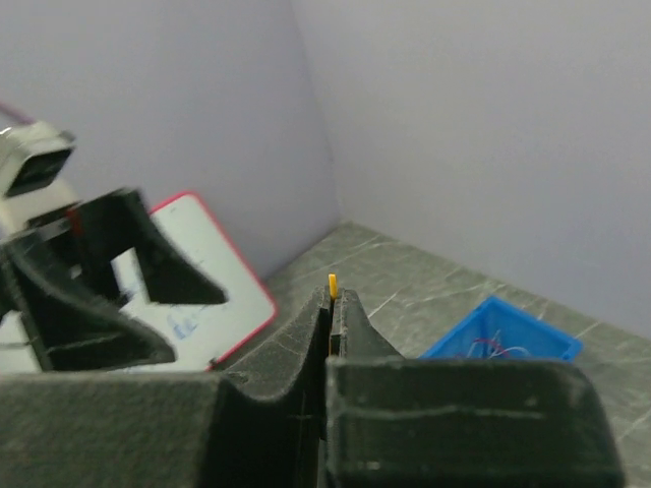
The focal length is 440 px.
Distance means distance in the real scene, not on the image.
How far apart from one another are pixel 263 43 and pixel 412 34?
0.308m

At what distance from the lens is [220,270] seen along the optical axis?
0.858m

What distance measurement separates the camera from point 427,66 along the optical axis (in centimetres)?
73.1

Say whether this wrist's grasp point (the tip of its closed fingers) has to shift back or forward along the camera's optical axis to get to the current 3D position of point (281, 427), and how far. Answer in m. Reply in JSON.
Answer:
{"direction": "back", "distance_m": 0.098}

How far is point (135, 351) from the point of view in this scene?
30.2 centimetres

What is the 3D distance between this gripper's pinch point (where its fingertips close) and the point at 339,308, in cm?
3.0

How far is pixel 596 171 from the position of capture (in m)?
0.608

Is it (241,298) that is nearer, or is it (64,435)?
(64,435)

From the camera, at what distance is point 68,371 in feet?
0.985

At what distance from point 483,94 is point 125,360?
0.624 m

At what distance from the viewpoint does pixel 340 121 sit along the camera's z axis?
38.63 inches

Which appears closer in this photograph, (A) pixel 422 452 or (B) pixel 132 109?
(A) pixel 422 452

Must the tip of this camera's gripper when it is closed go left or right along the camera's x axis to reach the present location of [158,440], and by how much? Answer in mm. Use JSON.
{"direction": "left", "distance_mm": 16}

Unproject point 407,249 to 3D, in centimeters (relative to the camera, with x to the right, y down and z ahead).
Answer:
(18.9, 1.3, 100.6)

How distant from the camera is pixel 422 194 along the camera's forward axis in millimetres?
907

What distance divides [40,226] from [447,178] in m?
0.679

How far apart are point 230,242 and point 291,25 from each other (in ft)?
1.498

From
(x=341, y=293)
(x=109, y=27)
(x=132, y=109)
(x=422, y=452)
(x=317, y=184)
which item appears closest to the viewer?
(x=422, y=452)

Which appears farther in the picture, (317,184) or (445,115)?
(317,184)

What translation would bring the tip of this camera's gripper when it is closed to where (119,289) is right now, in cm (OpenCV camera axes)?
(-17.6, 2.0, 23.1)

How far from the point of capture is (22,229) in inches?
12.02

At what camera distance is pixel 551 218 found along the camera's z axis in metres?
0.703

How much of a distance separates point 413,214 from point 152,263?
678mm

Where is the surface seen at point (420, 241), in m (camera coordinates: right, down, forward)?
(0.216, -0.006, 0.988)

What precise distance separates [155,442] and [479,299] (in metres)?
0.865

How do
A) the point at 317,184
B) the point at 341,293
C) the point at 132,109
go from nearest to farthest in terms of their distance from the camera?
1. the point at 341,293
2. the point at 132,109
3. the point at 317,184

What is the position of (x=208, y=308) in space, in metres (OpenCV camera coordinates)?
(-0.218, 0.120, 0.839)
